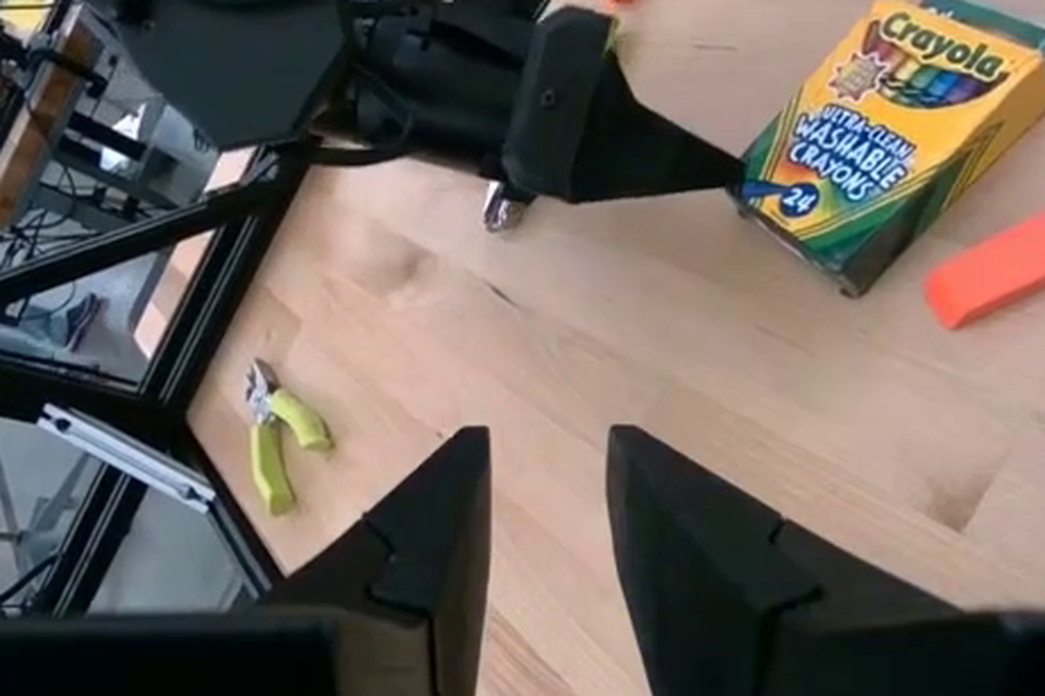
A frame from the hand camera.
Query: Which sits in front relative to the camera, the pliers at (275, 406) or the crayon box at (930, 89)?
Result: crayon box
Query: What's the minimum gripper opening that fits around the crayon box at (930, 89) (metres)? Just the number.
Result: 0.076
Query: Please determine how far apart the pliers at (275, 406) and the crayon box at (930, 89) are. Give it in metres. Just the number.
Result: 0.421
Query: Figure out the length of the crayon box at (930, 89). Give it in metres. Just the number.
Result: 0.118
